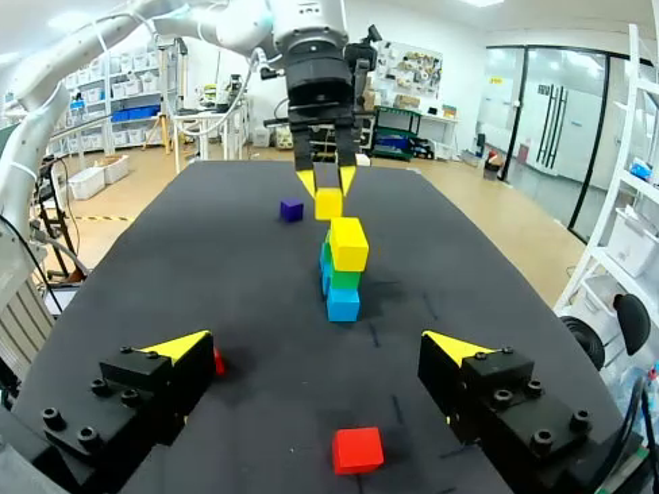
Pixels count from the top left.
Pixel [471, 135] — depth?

170.0 in.

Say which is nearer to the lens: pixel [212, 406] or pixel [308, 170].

Pixel [212, 406].

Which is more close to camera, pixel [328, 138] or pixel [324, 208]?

Pixel [324, 208].

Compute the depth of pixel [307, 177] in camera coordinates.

13.0 in.

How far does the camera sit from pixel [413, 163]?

147.0 in.

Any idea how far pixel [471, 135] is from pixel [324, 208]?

200.3 in.

